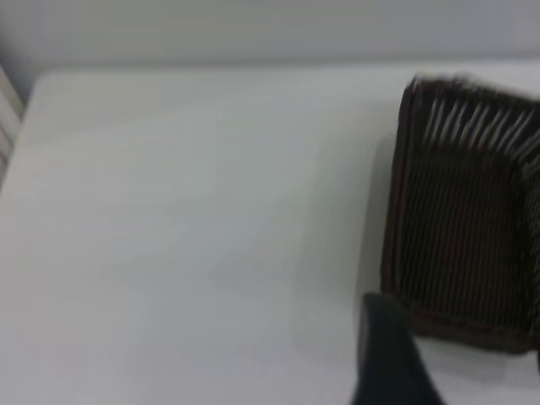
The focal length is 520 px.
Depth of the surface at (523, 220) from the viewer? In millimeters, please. approximately 571 millimeters
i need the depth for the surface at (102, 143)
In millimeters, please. approximately 639 millimeters
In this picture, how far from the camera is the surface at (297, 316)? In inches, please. approximately 20.4 inches
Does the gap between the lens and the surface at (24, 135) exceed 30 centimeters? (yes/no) yes
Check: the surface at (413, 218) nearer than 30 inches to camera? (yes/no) yes
